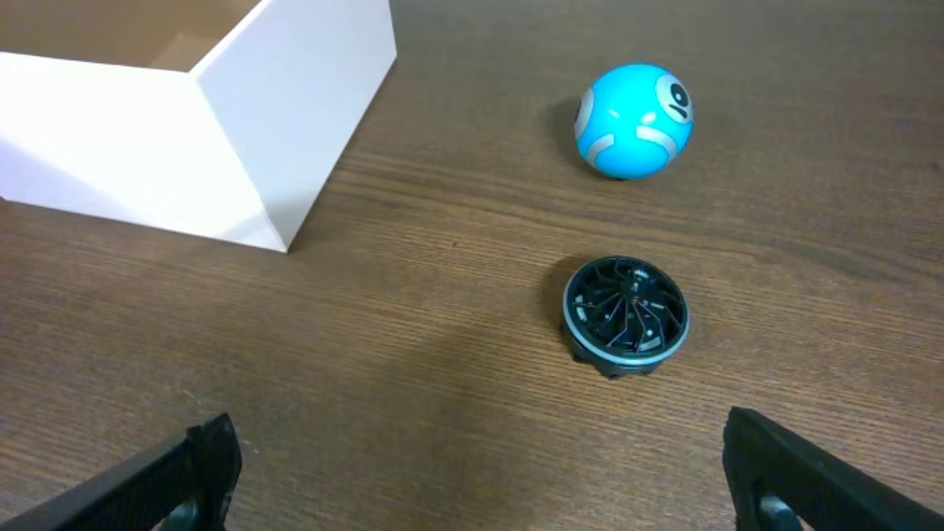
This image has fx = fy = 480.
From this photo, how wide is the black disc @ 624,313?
About 5.2cm, judging by the image.
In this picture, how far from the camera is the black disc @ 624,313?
Roughly 20.1cm from the viewpoint.
